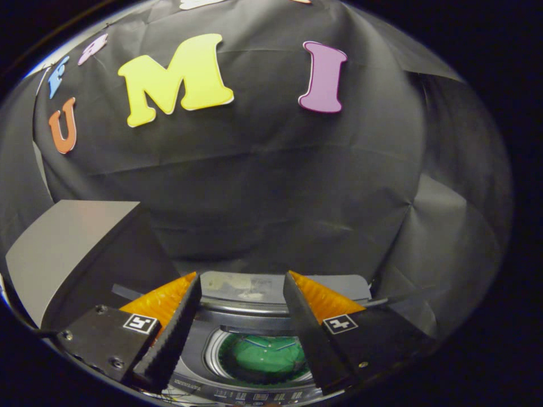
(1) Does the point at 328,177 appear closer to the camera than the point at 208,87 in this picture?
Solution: No
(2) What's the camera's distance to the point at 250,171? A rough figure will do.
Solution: 22 inches
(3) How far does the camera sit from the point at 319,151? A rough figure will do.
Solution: 20 inches
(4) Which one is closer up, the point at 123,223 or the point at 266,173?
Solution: The point at 123,223
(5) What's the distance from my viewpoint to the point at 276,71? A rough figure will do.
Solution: 14 inches
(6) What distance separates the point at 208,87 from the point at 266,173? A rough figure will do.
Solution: 14 inches
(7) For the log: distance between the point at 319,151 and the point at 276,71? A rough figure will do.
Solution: 12 inches
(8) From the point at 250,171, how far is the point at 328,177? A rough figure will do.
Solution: 10 inches
